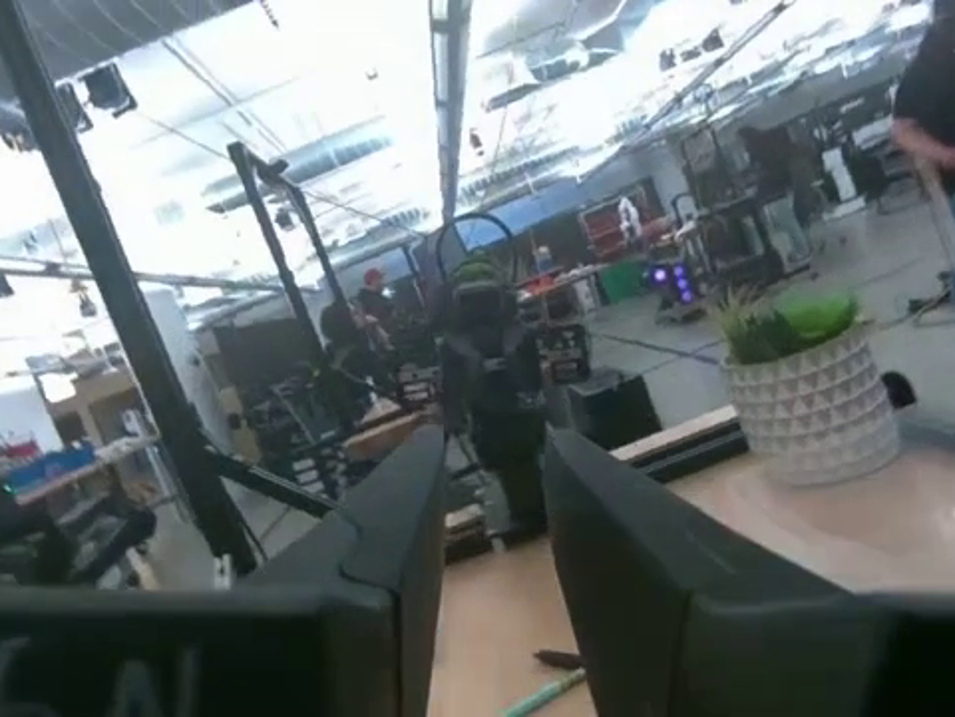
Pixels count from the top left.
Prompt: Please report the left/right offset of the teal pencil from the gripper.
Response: Approximately 7.7 centimeters right.

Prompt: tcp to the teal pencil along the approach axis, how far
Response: 24.6 centimeters or so.

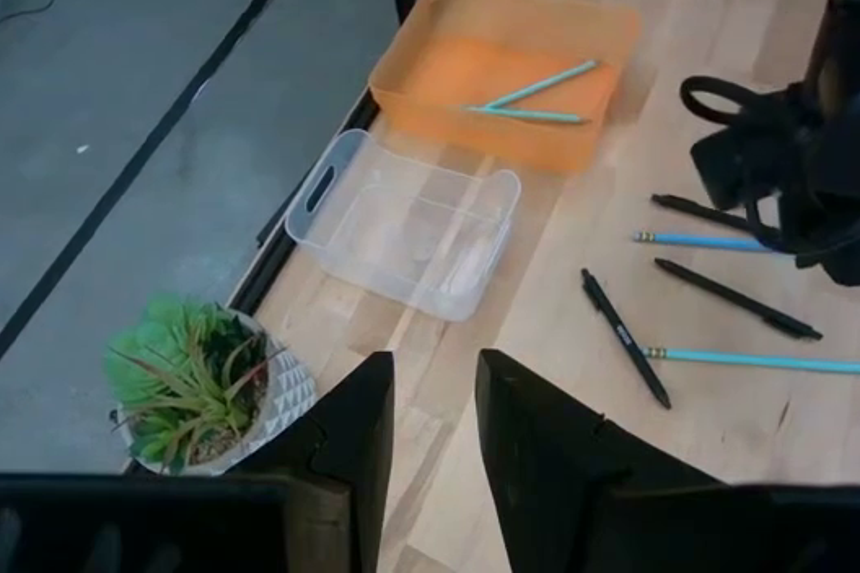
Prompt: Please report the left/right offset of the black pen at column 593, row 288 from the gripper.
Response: Approximately 18.5 centimeters right.

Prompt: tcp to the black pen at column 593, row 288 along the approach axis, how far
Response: 37.1 centimeters or so.

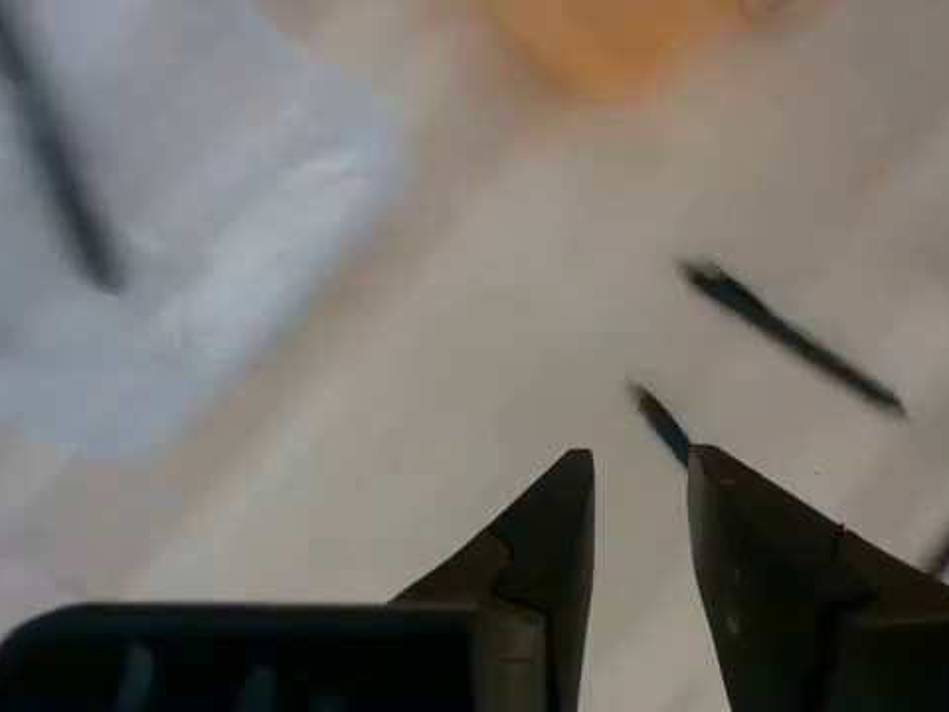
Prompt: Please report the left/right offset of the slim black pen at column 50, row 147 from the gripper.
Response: Approximately 20.8 centimeters left.

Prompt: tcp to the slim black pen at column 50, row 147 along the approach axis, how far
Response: 15.8 centimeters or so.

